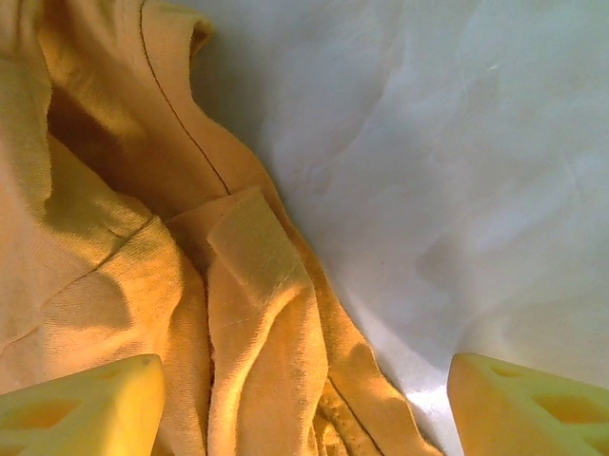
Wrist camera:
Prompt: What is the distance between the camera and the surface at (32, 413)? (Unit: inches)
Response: 2.6in

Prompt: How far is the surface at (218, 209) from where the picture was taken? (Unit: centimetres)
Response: 10.6cm

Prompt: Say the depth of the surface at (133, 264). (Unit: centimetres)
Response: 9.8cm

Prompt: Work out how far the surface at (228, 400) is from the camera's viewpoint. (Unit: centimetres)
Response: 10.3cm

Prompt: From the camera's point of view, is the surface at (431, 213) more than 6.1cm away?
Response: yes

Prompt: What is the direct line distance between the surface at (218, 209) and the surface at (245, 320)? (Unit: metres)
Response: 0.032m

